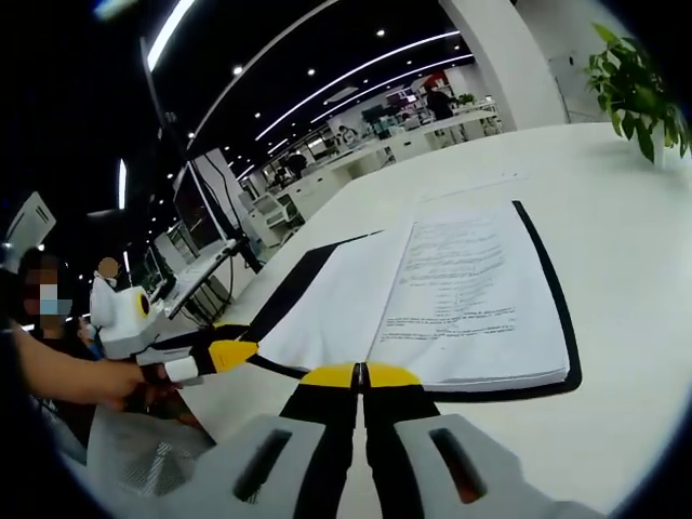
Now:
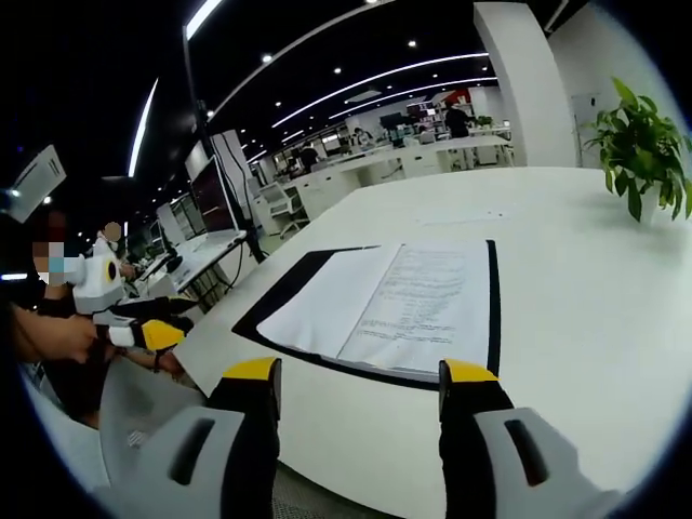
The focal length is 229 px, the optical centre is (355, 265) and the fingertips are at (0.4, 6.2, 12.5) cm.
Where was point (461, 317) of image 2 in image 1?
[515, 292]
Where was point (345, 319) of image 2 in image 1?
[363, 322]
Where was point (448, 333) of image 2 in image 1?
[505, 318]
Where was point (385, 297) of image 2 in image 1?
[410, 285]
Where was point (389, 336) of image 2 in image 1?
[428, 336]
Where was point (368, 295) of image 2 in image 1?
[387, 287]
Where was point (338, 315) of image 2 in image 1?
[353, 317]
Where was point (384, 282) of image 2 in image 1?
[404, 267]
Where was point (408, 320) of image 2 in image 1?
[447, 310]
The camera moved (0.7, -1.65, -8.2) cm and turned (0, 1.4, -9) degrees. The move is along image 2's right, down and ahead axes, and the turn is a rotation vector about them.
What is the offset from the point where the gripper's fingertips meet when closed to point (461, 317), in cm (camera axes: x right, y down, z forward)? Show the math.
In image 1: (515, 292)
Lens distortion: too large to triangulate
Estimated depth: about 26.3 cm
Right of the camera: about 13.5 cm
Down from the camera: about 6.6 cm
Offset = (right, down, depth) - fingertips = (13.5, 6.6, 26.3) - (0.4, 6.2, 12.5) = (13.1, 0.4, 13.8) cm
Between the fingers? no
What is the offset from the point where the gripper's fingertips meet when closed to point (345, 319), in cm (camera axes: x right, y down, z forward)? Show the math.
In image 1: (363, 322)
Lens distortion: small
With the camera's turn undone = (363, 322) rotated by (0, -1.4, 9) degrees = (348, 322)
Parallax in x = 348 - 345 = 3 px, too small to triangulate
Estimated depth: about 34.2 cm
Right of the camera = (x - centre x) * depth / focal length = (345 - 355) * 34.2 / 229 = -1.5 cm
Down from the camera = (y - centre y) * depth / focal length = (319 - 265) * 34.2 / 229 = 8.1 cm
Offset = (right, down, depth) - fingertips = (-1.5, 8.1, 34.2) - (0.4, 6.2, 12.5) = (-1.9, 1.9, 21.7) cm
Between the fingers? no
